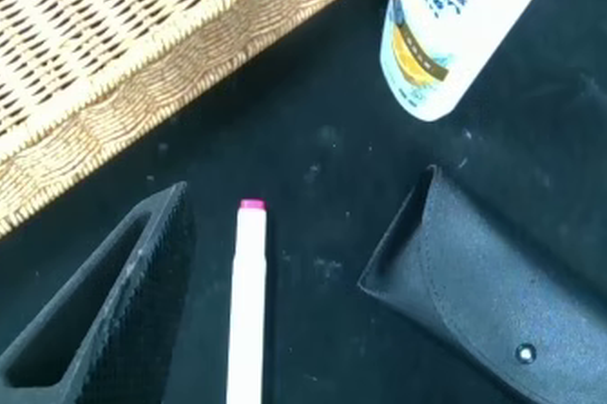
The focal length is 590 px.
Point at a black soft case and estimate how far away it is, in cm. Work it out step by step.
Location: (531, 328)
Opposite edges: (495, 375), (571, 278)
Apparent size = √((571 − 495)² + (375 − 278)²) = 123 px
Actual size ≈ 5.8 cm
Distance = focal length × actual size / apparent size = 590 × 5.8 / 123 = 27.8 cm
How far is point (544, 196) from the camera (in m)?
0.32
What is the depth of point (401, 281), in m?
0.29
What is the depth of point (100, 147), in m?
0.28
